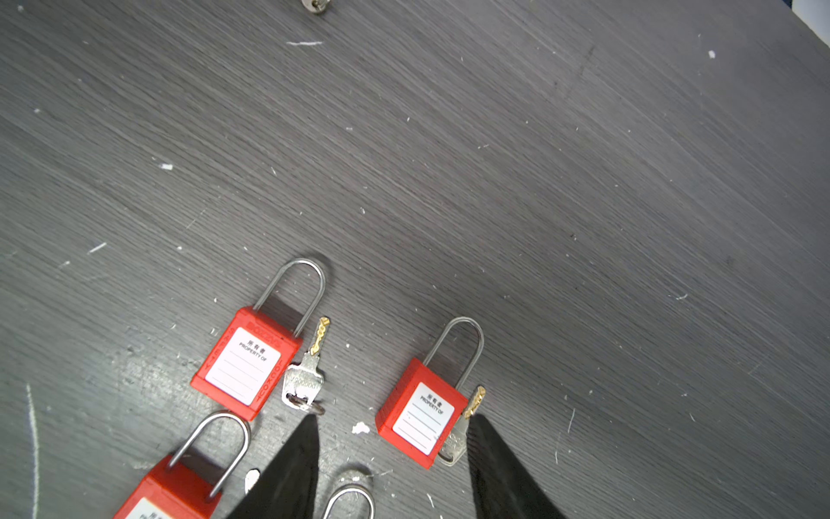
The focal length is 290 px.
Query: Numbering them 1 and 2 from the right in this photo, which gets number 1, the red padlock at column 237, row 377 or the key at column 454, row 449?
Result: the key
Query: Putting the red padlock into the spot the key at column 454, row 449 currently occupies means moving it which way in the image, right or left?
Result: right
